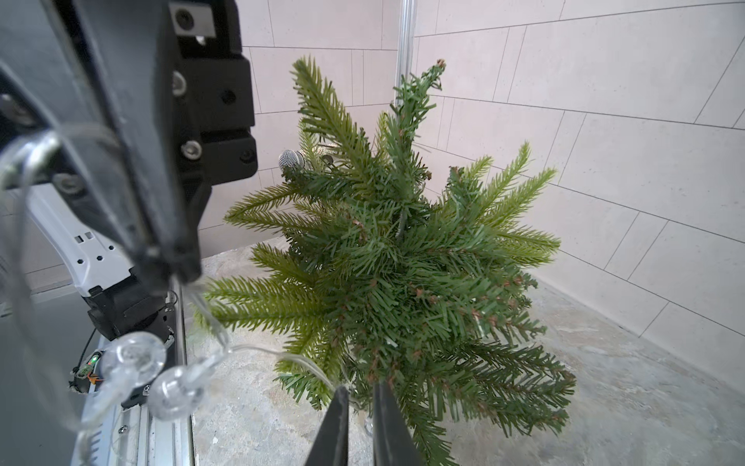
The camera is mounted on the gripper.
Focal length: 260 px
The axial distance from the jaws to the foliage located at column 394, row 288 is 0.086 meters.
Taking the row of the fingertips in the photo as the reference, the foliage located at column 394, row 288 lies above it.
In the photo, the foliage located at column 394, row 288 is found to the right of the gripper.
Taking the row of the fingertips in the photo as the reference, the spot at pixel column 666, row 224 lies above it.
